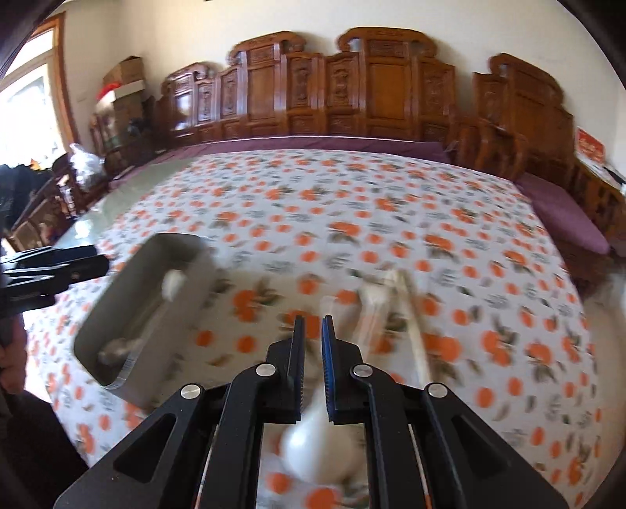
- does pixel [337, 306] sit further than 46 cm away from the lens
- nope
- does pixel [294, 242] sit further than 20 cm away from the lens
- yep
- does pixel [456, 416] sit further than 8.6 cm away from the lens
- nope
- does pixel [201, 361] sit further than 47 cm away from the lens
- nope
- does pixel [389, 132] sit further than 44 cm away from the lens
- yep
- does pixel [135, 364] sit further than 30 cm away from the lens
- nope
